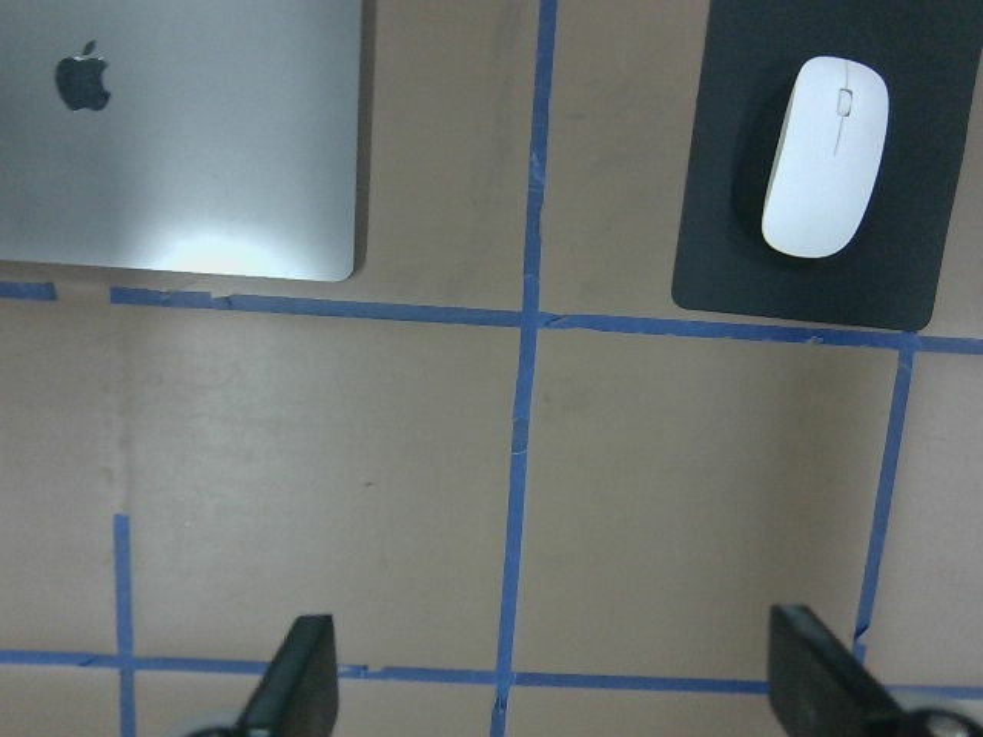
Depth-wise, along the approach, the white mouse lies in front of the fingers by twenty-six centimetres.
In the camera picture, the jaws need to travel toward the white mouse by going up.
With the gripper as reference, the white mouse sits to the right.
